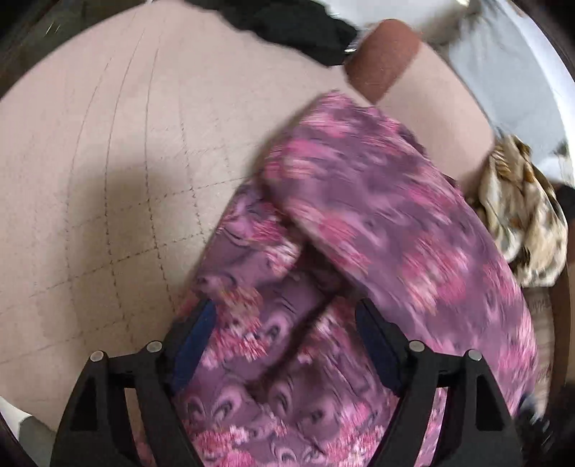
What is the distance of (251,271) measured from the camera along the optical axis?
134 millimetres

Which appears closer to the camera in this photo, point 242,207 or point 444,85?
point 242,207

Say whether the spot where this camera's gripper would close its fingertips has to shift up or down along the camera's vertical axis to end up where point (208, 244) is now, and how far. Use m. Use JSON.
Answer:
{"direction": "up", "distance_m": 0.032}

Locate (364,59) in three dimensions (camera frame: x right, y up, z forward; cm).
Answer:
(16.7, 38.5, 32.8)

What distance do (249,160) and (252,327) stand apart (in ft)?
0.45

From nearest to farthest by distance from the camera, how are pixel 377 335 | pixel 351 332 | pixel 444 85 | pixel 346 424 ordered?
1. pixel 377 335
2. pixel 346 424
3. pixel 351 332
4. pixel 444 85

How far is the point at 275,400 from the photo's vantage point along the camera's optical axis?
0.377ft

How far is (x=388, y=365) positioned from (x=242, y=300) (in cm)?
8.9

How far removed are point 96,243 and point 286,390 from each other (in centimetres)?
15.9

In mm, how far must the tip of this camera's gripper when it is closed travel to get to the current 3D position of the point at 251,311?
23

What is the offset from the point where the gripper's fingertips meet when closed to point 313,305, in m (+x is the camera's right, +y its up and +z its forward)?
(0.022, -0.016, 0.037)

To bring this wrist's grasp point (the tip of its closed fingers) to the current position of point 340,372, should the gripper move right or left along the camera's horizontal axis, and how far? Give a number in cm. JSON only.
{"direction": "right", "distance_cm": 3.9}

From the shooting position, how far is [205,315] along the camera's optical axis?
0.307 feet

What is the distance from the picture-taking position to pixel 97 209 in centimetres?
11.4

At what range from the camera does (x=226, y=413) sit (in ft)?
0.36

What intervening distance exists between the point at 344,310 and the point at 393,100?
1.458 feet

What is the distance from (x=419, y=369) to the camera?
0.06 metres

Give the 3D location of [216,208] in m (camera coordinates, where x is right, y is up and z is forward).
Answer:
(-0.051, 0.024, 0.157)

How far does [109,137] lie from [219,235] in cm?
13.6

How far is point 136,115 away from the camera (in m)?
0.14

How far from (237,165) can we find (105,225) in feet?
0.38

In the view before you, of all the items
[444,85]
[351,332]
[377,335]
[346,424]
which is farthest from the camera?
[444,85]

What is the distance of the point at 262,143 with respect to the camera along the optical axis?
0.20 m

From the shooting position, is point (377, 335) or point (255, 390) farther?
point (255, 390)

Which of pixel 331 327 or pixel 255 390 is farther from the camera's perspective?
pixel 331 327

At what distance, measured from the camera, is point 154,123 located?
15.0 cm

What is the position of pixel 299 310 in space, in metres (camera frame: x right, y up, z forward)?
(0.011, -0.052, 0.161)
